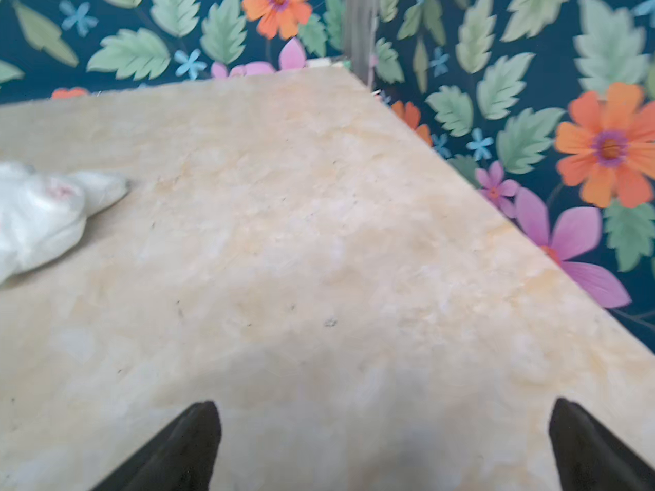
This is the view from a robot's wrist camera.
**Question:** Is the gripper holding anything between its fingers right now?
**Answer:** No, nothing is held.

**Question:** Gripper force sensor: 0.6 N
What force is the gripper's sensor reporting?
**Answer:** 0.6 N

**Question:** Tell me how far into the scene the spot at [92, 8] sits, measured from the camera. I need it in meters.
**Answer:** around 0.367m

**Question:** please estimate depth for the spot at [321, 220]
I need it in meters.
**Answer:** around 0.276m

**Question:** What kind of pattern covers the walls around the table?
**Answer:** Colourful flowers and leaves.

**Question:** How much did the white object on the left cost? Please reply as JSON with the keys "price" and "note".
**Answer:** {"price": null, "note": "The price can't be told from the photo."}

